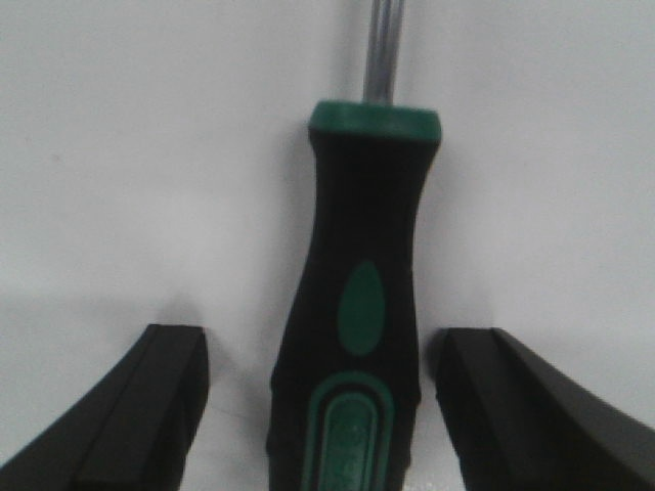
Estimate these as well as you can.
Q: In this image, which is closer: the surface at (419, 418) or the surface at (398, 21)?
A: the surface at (398, 21)
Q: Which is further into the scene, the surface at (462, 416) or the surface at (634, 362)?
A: the surface at (634, 362)
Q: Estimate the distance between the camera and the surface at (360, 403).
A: ~103 millimetres
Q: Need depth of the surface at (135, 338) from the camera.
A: ~125 millimetres
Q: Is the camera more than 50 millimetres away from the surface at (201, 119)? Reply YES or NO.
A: YES
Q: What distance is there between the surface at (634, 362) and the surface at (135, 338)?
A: ~127 millimetres
